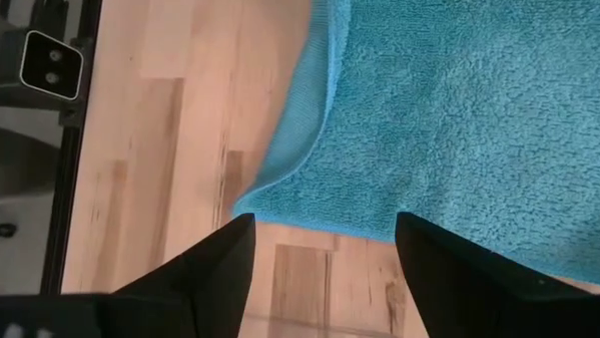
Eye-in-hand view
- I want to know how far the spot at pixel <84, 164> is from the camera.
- 27.3 cm
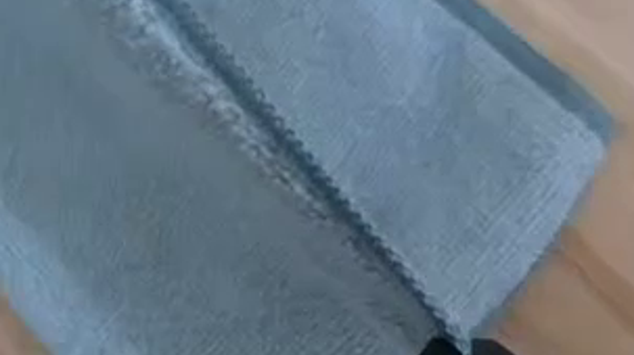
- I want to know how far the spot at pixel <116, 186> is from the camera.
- 20.2 cm
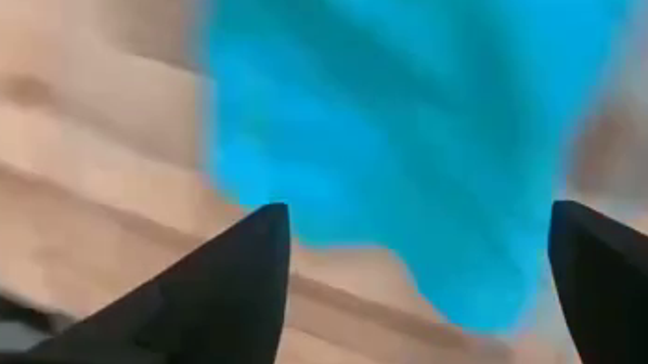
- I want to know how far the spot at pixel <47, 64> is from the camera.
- 29.2 cm
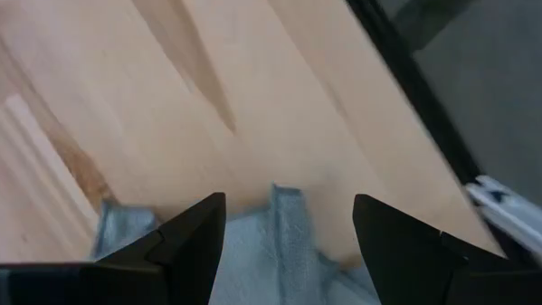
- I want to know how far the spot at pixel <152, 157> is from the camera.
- 21.7 cm
